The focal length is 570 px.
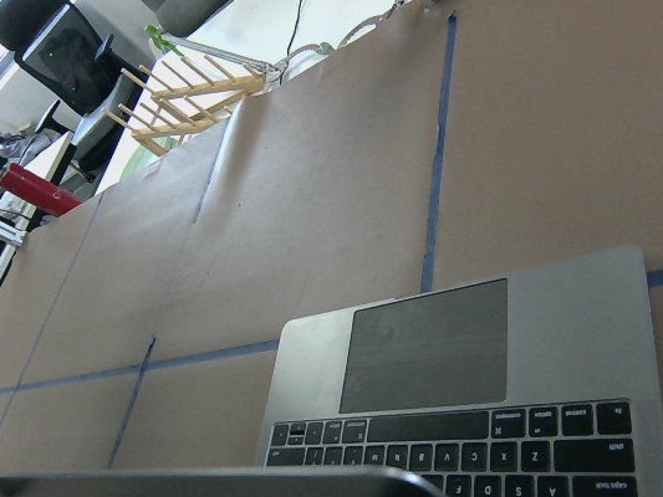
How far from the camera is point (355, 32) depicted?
93.5 centimetres

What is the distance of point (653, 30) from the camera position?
40.8 centimetres

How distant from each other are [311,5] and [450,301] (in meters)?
0.90

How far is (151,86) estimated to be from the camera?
50.38 inches

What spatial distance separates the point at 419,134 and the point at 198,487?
42.4cm

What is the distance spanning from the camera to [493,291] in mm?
383

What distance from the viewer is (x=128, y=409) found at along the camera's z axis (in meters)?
0.65

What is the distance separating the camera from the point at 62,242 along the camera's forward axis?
1157mm

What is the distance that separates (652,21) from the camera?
413 millimetres

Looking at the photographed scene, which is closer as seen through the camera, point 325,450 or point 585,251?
point 585,251

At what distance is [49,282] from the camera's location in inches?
42.79

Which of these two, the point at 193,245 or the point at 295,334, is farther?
the point at 193,245

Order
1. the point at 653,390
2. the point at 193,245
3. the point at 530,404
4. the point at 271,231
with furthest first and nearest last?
1. the point at 193,245
2. the point at 271,231
3. the point at 530,404
4. the point at 653,390

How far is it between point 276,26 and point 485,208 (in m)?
0.91

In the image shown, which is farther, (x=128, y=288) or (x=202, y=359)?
(x=128, y=288)

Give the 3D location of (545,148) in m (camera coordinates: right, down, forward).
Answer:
(0.158, -0.074, 0.423)

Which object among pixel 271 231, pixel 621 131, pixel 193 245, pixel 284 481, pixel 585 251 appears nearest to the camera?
pixel 284 481

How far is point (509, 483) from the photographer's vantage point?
311 mm

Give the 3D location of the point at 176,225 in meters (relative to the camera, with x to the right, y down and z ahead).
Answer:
(-0.218, -0.032, 0.815)

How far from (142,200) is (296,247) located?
0.48 metres

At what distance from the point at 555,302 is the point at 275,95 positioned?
56.1 cm

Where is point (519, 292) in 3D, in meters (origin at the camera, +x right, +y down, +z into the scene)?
(0.121, 0.029, 0.368)

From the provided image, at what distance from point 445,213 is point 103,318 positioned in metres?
0.57
